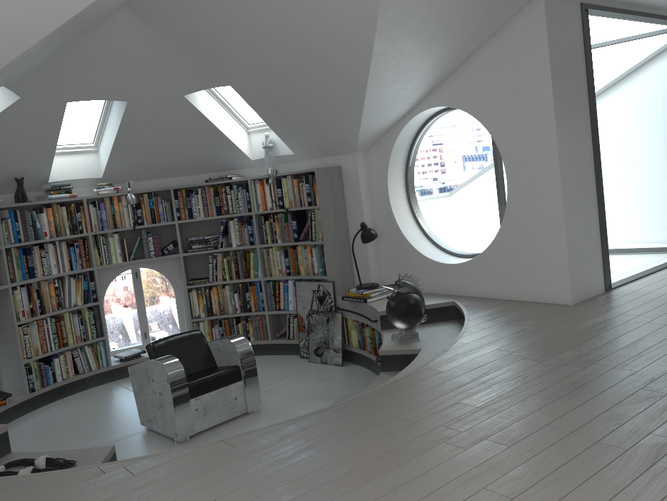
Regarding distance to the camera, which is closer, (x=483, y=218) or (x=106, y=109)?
(x=106, y=109)

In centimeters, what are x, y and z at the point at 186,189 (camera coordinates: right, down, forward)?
(-172, -71, 743)

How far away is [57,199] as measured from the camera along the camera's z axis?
6681mm

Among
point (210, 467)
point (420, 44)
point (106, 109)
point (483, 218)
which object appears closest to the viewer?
point (210, 467)

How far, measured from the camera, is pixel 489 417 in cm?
304

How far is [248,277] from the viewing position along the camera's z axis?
24.1ft

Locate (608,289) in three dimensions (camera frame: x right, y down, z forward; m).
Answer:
(2.34, 0.33, 5.36)

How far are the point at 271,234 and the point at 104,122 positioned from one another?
7.07 feet

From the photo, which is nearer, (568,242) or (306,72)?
(568,242)

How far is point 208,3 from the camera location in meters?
4.82

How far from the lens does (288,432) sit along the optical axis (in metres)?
3.16

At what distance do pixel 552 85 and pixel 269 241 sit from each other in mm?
3568

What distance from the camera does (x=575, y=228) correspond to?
5054 mm

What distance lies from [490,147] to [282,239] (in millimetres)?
29600

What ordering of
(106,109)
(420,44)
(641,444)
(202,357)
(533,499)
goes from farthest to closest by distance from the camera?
(106,109), (202,357), (420,44), (641,444), (533,499)

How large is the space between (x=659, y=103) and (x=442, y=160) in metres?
12.1

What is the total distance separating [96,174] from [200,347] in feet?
8.78

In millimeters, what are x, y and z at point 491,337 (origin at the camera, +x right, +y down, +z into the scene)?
(1098, 604, 4391)

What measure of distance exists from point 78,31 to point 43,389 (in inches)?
145

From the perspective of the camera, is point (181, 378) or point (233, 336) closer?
point (181, 378)

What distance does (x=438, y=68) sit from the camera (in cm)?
539

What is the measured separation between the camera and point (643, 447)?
2538 mm

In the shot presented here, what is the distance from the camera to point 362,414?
3.27 m
